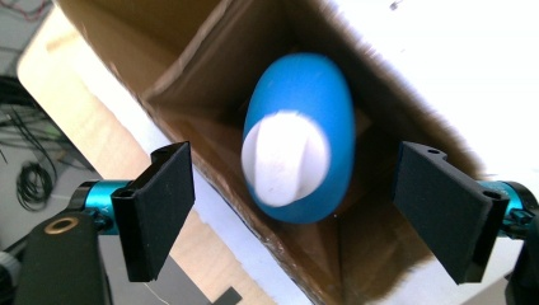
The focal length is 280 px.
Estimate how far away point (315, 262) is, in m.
0.163
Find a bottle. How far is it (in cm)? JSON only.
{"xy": [317, 104], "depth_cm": 11.4}
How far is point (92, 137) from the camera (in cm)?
37.6
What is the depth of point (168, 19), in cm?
25.2
